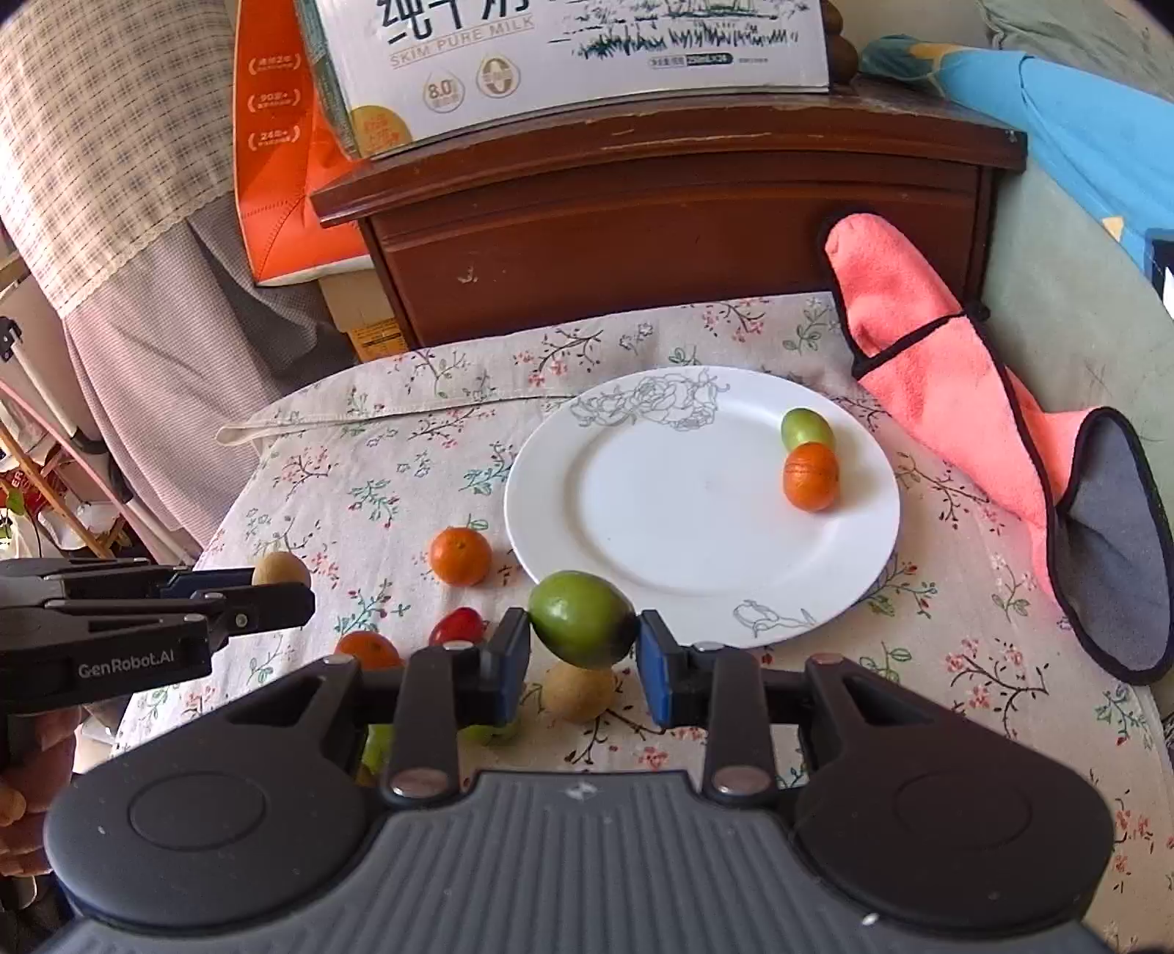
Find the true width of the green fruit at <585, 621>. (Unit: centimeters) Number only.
3.0
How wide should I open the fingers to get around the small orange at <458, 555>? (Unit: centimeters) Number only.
3.2
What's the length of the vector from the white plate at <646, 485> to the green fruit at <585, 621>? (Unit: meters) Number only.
0.162
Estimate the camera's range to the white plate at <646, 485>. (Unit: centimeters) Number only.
29.1
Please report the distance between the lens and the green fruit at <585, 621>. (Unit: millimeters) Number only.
137
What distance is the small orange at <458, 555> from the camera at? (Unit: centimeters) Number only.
25.6
